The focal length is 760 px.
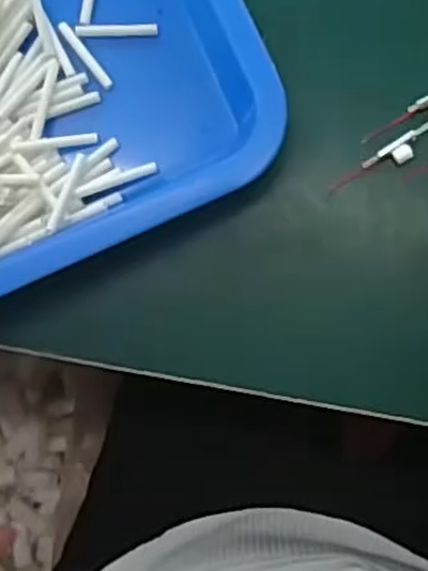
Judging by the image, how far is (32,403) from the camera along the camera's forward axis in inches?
35.46

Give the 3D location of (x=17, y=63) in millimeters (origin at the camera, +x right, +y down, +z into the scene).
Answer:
(-96, -110, 373)

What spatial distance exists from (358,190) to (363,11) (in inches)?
3.56

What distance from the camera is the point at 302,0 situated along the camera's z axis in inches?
14.62

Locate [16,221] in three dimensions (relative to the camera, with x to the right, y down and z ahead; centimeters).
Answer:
(-9.2, -3.1, 36.0)

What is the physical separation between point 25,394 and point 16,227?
576 millimetres

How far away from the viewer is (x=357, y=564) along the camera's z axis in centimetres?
42.1

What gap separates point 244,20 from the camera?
0.336 metres

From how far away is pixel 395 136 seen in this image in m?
0.354

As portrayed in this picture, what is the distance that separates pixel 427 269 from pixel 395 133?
0.066 meters

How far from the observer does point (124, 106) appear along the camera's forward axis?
37.1 centimetres

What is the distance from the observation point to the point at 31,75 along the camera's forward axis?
0.370m

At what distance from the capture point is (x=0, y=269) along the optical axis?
1.170 ft

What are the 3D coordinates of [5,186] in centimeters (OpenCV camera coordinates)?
(-9.7, -4.7, 36.0)

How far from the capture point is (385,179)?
35.4 cm

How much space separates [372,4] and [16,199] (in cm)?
19.6
